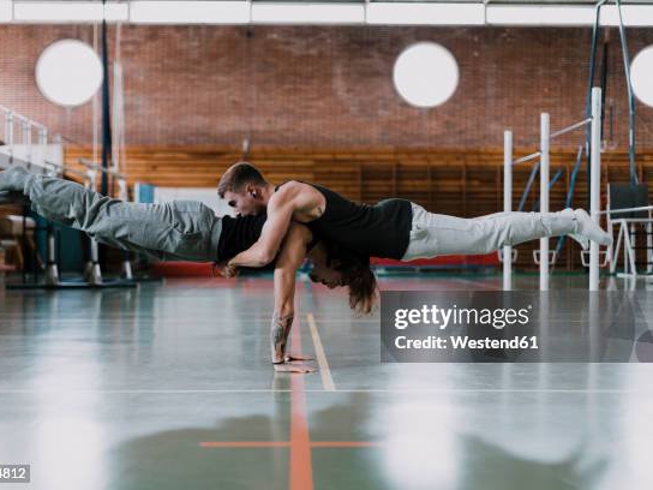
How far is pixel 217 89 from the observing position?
45.6ft

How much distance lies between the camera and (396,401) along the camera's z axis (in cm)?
235

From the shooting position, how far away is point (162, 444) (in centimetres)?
183

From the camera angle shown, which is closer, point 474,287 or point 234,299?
point 234,299

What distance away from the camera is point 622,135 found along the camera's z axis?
14.3m

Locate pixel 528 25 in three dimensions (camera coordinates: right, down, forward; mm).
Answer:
(3969, -4301, 14139)

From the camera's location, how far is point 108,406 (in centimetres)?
226

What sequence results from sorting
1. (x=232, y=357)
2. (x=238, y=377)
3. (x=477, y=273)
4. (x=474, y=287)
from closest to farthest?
(x=238, y=377) < (x=232, y=357) < (x=474, y=287) < (x=477, y=273)

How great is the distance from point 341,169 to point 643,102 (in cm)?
604

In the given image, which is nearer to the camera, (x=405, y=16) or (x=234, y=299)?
(x=234, y=299)

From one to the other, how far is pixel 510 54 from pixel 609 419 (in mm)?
13116

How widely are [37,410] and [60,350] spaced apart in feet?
4.44

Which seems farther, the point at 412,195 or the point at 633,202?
the point at 412,195

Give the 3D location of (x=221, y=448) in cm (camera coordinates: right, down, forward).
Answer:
(-26, 51, 180)

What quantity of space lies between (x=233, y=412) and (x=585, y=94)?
1392cm

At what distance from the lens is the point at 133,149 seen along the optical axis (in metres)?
13.7

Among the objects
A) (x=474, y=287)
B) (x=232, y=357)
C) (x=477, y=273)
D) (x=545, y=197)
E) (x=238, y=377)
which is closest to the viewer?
(x=238, y=377)

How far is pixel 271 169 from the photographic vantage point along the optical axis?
1385 centimetres

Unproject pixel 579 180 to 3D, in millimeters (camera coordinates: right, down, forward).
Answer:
(4964, -1262, 14171)

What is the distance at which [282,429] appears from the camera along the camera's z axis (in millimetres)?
1990

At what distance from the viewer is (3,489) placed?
4.96ft

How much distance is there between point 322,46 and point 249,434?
12825 mm

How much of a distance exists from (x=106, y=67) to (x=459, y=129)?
299 inches
